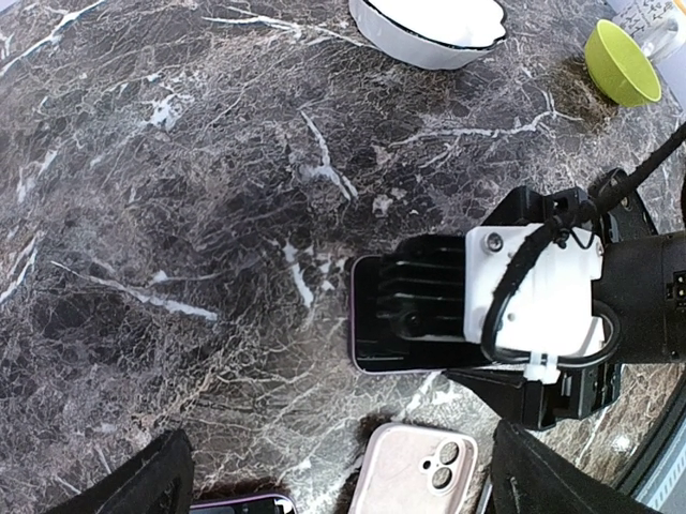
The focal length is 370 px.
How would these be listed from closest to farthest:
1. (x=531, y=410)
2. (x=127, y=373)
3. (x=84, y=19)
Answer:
(x=531, y=410) → (x=127, y=373) → (x=84, y=19)

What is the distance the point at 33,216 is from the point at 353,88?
0.792ft

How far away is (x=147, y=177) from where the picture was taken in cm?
20.8

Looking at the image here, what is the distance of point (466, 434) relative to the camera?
0.216m

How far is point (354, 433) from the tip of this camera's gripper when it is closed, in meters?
0.122

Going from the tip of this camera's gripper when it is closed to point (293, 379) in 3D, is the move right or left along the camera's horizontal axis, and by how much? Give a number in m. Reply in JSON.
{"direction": "left", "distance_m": 0.026}

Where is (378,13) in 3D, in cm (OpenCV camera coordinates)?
(3.1, -17.1, 21.6)

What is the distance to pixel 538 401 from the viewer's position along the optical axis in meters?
0.133

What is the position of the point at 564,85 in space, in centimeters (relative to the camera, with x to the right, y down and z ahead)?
(24.1, -18.2, 30.4)

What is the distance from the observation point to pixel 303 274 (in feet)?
0.707

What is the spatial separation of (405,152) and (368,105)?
4.4 centimetres

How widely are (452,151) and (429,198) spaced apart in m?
0.046

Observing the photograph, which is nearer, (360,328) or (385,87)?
(360,328)

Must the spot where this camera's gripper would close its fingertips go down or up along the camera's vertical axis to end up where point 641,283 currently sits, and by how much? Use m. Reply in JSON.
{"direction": "up", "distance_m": 0.045}

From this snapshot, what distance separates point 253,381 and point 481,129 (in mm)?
246

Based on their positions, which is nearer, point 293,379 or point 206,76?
point 293,379

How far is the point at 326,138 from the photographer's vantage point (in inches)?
9.26

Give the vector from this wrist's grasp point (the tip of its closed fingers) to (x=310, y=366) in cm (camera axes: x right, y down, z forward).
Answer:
(-1.6, 0.8, 11.4)

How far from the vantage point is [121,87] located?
214 mm

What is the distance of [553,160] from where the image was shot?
0.904 ft

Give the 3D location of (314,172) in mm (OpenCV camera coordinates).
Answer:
(-12, -54, 229)

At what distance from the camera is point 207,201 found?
8.37 inches

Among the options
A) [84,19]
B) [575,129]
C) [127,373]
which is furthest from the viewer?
[575,129]

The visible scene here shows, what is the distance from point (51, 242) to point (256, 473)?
19.2cm

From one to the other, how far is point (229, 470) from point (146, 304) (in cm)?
10.9

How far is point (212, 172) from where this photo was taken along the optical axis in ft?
0.710

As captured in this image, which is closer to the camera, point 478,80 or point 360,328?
point 360,328
